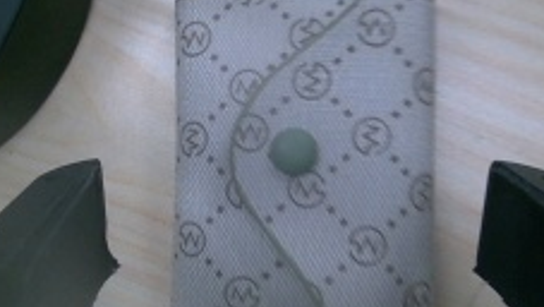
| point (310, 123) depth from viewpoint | 12 centimetres. |
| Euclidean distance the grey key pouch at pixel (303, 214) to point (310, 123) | 2 centimetres. |
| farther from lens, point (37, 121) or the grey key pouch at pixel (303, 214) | Point (37, 121). |
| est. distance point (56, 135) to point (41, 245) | 9 centimetres. |
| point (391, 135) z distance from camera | 12 centimetres. |
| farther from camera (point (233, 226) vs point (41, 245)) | Point (233, 226). |
